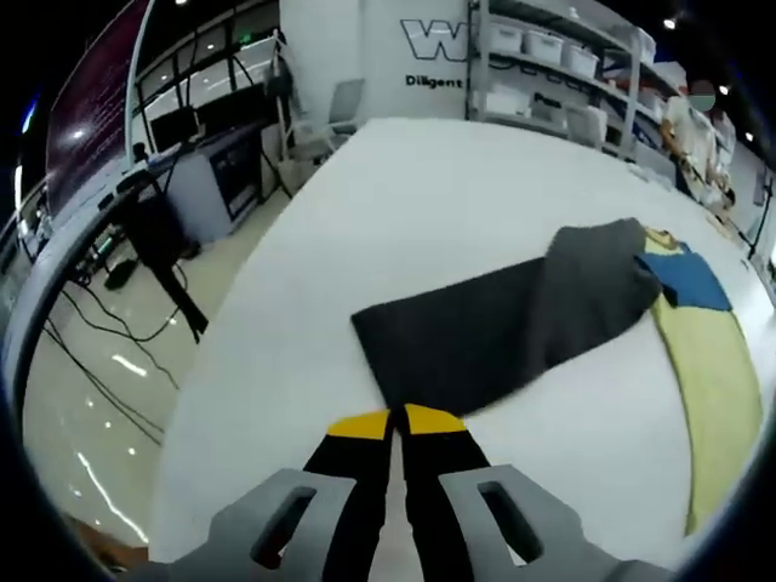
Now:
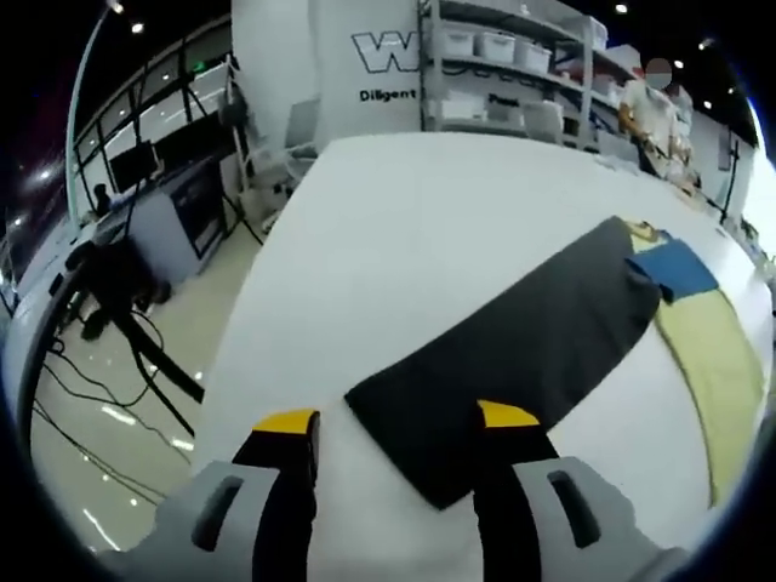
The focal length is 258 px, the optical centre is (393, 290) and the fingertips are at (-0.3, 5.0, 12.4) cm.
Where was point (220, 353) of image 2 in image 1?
[238, 277]
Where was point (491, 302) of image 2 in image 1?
[498, 271]
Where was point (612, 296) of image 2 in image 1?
[613, 282]
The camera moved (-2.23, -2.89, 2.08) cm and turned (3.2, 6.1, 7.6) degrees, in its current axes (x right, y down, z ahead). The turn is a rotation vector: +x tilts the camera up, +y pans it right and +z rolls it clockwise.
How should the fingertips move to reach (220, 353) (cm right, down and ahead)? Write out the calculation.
Match in image 1: (238, 277)
Lens distortion: too large to triangulate
Estimated depth ≈ 17.0 cm
Right of the camera ≈ -14.1 cm
Down from the camera ≈ 5.1 cm
From the fingertips = (right, down, depth) - fingertips = (-14.1, 5.1, 17.0) - (-0.3, 5.0, 12.4) = (-13.8, 0.1, 4.6) cm
Between the fingers? no
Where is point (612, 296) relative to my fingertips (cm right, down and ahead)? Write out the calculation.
Match in image 1: (613, 282)
Lens distortion: too large to triangulate
Estimated depth ≈ 17.9 cm
Right of the camera ≈ 20.8 cm
Down from the camera ≈ 0.6 cm
From the fingertips = (right, down, depth) - fingertips = (20.8, 0.6, 17.9) - (-0.3, 5.0, 12.4) = (21.1, -4.4, 5.5) cm
Between the fingers? no
